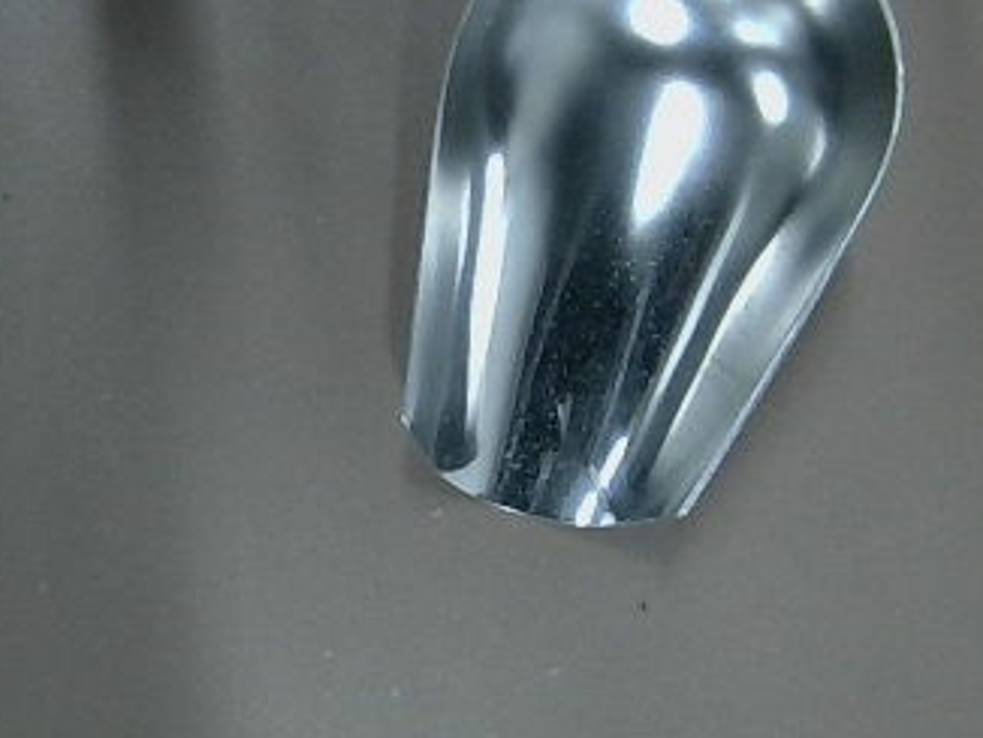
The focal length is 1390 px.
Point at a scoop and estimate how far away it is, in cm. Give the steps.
Location: (658, 197)
Opposite edges: (456, 43), (892, 152)
Size in pixels = sqrt((892 - 456)^2 + (152 - 43)^2) = 449 px
Physical size ≈ 10.0 cm
Distance = focal length * physical size / size in pixels = 1390 * 10.0 / 449 = 31.0 cm
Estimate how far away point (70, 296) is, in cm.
34.2
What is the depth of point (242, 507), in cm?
34.2
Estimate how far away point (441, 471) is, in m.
0.33
